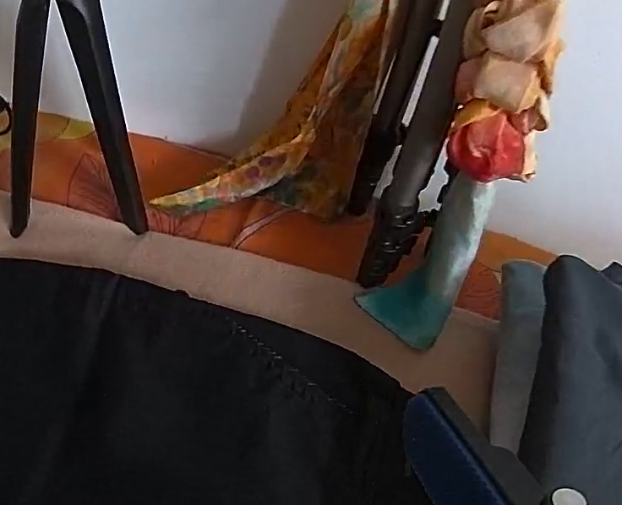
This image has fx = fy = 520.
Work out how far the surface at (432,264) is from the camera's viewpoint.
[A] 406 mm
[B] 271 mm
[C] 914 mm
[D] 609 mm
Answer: B
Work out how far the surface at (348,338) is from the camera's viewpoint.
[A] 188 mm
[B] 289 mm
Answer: B
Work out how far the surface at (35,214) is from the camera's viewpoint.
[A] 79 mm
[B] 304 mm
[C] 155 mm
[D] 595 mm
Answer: B
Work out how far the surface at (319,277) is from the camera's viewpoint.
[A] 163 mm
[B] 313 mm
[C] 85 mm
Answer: B
